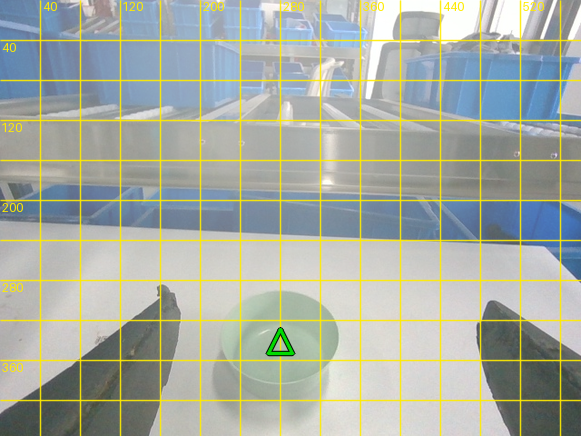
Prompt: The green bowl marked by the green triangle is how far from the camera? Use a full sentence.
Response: In this image, the depth of the green bowl marked by the green triangle is roughly 41.0 cm.

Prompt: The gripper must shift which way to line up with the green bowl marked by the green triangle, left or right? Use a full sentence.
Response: For alignment with the green bowl marked by the green triangle, the direction of travel is left.

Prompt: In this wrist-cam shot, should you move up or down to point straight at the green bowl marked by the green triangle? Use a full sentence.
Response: In the wrist camera image, pointing straight at the green bowl marked by the green triangle requires the gripper to move down.

